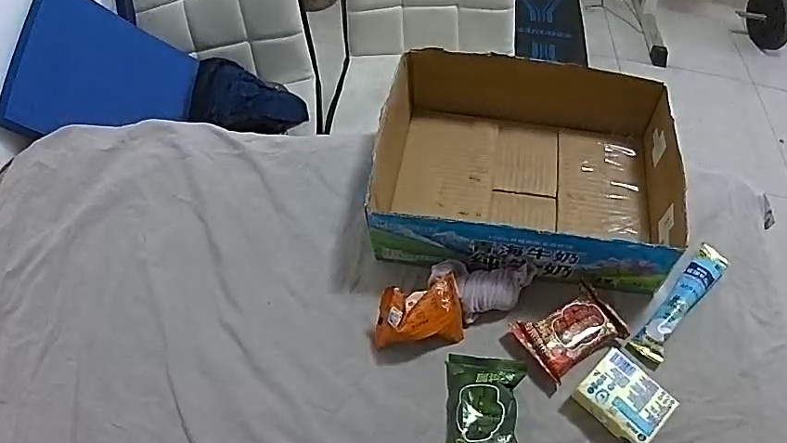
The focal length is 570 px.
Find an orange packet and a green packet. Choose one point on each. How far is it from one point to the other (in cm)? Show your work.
Orange packet: at (416, 318), depth ≈ 53.6 cm
Green packet: at (483, 420), depth ≈ 50.6 cm
Offset in the image plane ≈ 11.0 cm
Depth offset = 53.6 - 50.6 = 3.0 cm
Straight-line distance = √(offset in the image plane² + depth offset²) = √(11.0² + 3.0²) = 11.4 cm
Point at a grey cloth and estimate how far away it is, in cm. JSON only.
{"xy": [193, 341], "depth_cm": 54.2}
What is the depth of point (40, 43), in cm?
63.5
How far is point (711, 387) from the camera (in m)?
0.548
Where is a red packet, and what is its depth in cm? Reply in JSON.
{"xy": [569, 332], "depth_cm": 55.8}
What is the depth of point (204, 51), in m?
1.003
